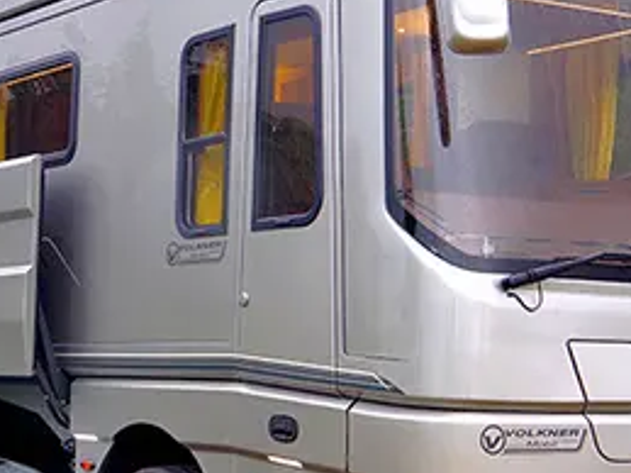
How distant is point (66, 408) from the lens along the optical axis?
8.13 m

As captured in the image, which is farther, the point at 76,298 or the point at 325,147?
the point at 76,298

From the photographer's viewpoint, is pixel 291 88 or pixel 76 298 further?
pixel 76 298

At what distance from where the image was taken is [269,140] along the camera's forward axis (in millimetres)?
6882

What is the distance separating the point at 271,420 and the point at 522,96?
1.66 meters

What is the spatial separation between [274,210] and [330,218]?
0.40 m

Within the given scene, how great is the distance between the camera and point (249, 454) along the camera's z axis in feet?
22.3

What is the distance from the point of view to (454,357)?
5.93 meters

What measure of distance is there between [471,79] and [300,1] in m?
0.93

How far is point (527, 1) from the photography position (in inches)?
255

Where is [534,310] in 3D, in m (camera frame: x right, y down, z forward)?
(0.80, 0.27, 5.98)

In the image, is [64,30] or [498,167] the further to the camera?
[64,30]

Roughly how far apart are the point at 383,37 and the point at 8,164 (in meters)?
2.64

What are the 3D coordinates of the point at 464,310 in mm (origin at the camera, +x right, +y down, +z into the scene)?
(536, 269, 5923)

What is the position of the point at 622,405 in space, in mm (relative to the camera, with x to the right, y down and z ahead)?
(1150, 636, 6178)

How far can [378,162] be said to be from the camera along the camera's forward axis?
6.29m

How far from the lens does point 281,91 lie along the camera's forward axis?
6.87 metres

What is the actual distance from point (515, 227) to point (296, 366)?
3.60ft

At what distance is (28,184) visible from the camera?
806cm

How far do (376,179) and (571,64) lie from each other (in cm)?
94

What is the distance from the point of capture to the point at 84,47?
8268 mm
